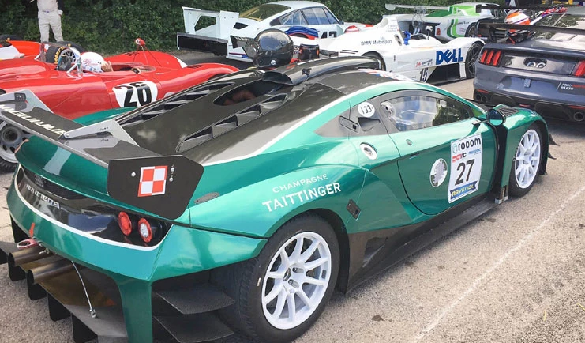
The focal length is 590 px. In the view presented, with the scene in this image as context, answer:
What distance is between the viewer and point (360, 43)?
31.2 ft

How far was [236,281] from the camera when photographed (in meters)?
2.76

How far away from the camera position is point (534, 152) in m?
5.18

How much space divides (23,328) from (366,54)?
7.36 metres

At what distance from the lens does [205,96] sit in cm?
391

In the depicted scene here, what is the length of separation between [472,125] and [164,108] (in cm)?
220

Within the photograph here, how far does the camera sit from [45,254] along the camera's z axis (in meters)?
3.32

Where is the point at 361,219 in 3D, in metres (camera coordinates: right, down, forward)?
(0.39, 0.27, 3.28)

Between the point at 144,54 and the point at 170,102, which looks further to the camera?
the point at 144,54

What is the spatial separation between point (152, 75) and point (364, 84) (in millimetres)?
3701

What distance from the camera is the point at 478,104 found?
16.2 ft

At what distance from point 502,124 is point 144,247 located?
310 cm

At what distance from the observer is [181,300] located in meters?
2.64

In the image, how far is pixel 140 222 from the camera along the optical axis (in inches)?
102

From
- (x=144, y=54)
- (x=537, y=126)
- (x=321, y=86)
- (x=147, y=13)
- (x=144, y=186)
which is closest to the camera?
(x=144, y=186)

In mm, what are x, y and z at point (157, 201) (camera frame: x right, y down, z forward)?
(-554, 125, 2420)

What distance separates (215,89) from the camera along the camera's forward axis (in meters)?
4.10

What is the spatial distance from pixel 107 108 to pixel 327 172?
12.2ft

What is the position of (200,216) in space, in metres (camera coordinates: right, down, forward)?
(-0.41, 0.20, 2.64)

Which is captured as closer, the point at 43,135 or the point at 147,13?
the point at 43,135

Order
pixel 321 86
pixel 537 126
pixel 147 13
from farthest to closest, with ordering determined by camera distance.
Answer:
pixel 147 13 → pixel 537 126 → pixel 321 86

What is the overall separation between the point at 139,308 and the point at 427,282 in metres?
1.94

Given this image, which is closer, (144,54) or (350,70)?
(350,70)
